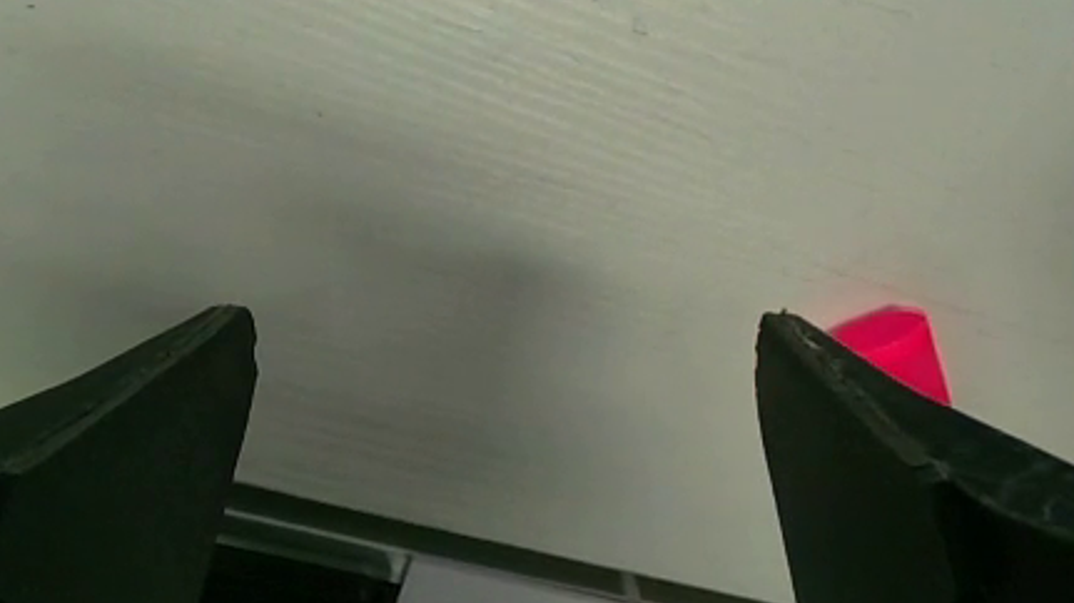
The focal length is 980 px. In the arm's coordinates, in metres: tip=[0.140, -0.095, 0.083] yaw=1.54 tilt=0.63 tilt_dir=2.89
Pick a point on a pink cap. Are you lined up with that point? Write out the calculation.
Pink cap: pixel (893, 337)
Where the gripper would land if lowered vertically: (463, 199)
Gap right in the image: about 0.101 m
Gap up in the image: about -0.034 m
Image right, in the arm's axes = (cos(yaw), sin(yaw)) = (cos(1.54), sin(1.54)) = (0.031, 1.000)
Image up, in the arm's axes = (-sin(yaw), cos(yaw)) = (-1.000, 0.031)
Move = gap right * image right + gap up * image up = 0.101 * (0.031, 1.000) + (-0.034) * (-1.000, 0.031) = (0.037, 0.100) m
Target = tip + move = (0.140, -0.095) + (0.037, 0.100) = (0.177, 0.005) m
Length of the move = sqrt(0.037^2 + 0.100^2) = 0.107 m
Lined up (within 0.02 m)? 0.107 >= 0.02, so no
